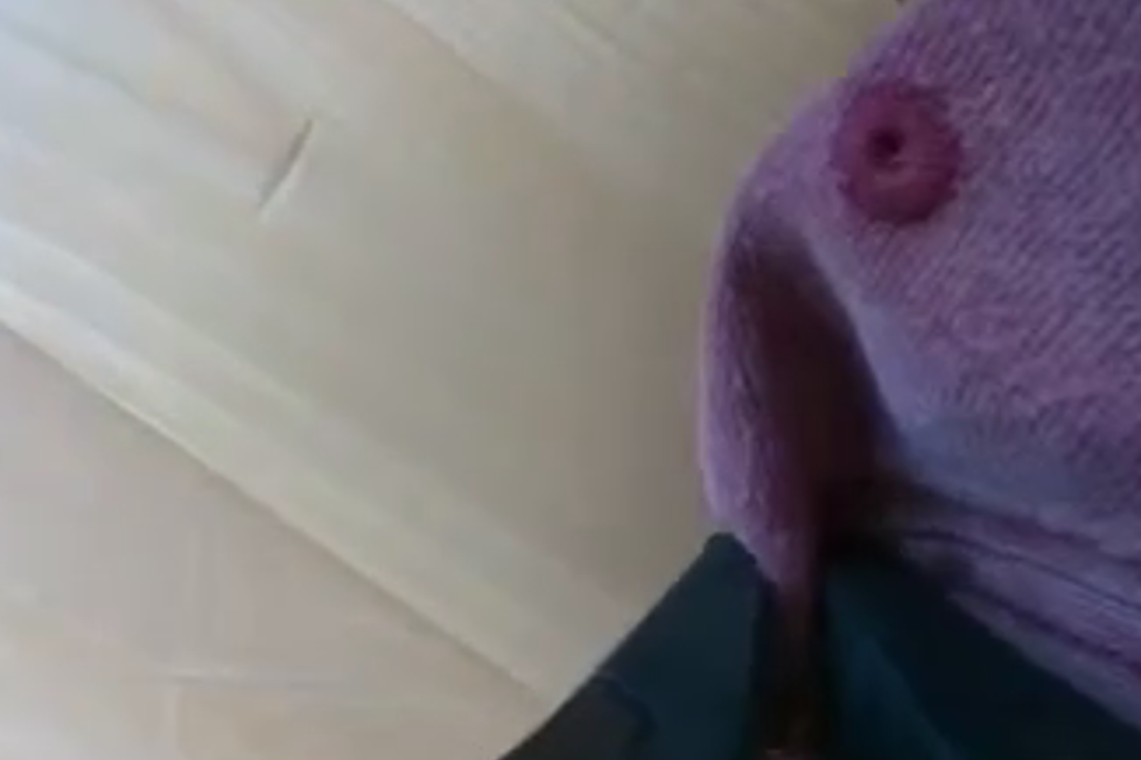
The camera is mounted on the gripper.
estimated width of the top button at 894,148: 1.1 centimeters
